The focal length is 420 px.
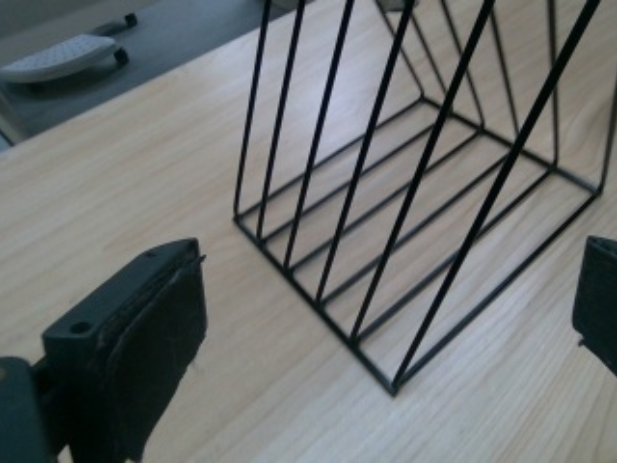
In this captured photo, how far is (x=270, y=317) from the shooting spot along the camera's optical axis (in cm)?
24.8

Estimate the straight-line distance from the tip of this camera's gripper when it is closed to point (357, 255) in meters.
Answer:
0.153

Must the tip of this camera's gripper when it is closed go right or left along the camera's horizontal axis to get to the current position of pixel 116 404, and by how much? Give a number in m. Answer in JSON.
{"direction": "left", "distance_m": 0.047}

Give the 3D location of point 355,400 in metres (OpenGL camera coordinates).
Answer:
(0.024, -0.086, -0.211)

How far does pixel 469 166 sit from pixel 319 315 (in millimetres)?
155

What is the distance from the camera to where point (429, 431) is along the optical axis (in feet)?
0.642

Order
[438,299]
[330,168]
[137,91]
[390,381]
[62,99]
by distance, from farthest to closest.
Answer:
[62,99]
[137,91]
[330,168]
[390,381]
[438,299]

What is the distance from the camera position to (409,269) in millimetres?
252

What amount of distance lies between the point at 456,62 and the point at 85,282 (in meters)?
0.354

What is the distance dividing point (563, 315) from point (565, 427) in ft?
0.193

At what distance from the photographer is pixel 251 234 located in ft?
0.936

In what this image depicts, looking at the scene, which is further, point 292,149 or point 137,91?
point 137,91

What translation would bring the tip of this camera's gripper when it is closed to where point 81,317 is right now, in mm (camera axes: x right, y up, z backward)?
(-52, -5, 48)

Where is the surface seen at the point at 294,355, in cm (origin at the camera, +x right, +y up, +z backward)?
(-0.7, -6.8, -23.1)

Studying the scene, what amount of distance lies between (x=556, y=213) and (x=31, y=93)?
76.40 inches

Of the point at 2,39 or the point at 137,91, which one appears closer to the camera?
the point at 137,91

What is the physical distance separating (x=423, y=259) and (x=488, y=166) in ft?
0.311

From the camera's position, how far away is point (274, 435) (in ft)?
0.684

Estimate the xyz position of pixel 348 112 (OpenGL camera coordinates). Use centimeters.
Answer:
(3.5, 10.2, -35.8)

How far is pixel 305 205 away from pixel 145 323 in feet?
0.756

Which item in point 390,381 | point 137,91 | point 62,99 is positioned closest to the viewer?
point 390,381

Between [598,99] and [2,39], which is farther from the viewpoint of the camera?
[2,39]

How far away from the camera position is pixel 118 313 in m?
0.066

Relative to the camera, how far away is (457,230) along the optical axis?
26.3 centimetres

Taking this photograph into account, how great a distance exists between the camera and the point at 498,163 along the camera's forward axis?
0.946 feet

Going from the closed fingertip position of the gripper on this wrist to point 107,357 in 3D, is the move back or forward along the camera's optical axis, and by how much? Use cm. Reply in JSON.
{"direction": "back", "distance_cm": 5.0}

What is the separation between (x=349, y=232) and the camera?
0.277 meters
